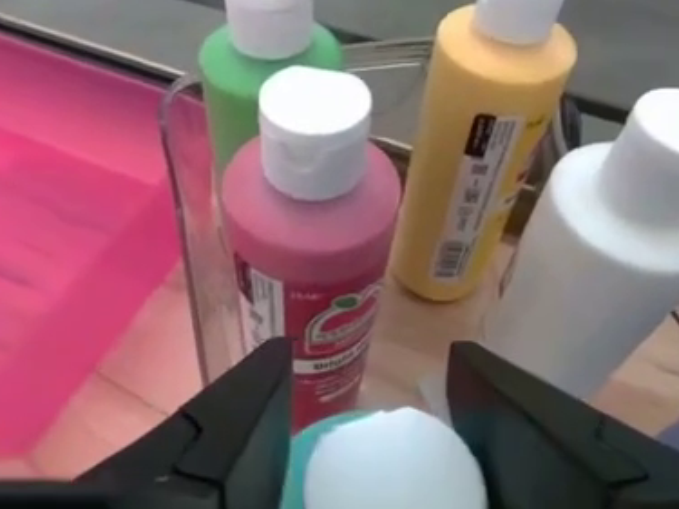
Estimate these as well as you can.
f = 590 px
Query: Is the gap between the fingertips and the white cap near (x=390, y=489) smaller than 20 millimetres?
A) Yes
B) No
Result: B
